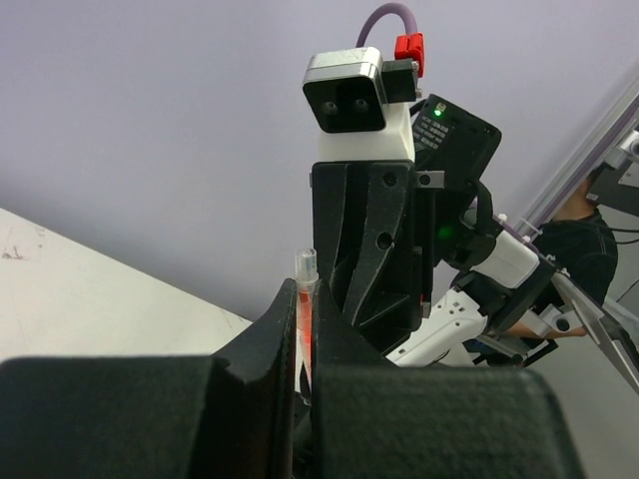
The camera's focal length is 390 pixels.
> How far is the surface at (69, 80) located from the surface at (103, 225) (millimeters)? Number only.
243
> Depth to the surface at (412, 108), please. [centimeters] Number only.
28.4
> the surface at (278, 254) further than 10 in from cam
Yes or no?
yes
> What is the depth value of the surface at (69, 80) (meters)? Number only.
0.607
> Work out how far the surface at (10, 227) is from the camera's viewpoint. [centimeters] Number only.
60.5
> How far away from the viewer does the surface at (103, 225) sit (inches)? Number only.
27.6
